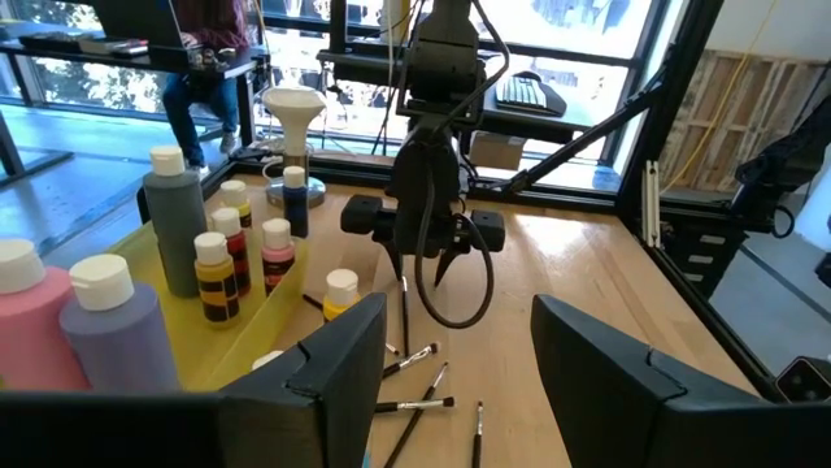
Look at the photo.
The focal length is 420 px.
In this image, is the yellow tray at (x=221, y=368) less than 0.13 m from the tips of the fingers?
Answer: No.
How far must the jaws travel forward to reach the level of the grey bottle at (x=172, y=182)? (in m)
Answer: About 0.299 m.
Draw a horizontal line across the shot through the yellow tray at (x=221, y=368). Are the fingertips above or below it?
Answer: Above.
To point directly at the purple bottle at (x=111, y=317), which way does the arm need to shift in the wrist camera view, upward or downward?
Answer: Down.
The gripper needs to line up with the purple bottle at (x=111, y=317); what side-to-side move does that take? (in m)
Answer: Left 0.190 m.
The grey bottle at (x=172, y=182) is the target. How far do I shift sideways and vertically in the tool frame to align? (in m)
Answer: Left 0.250 m and down 0.032 m.
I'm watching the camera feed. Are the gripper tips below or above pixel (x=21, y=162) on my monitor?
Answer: Below.
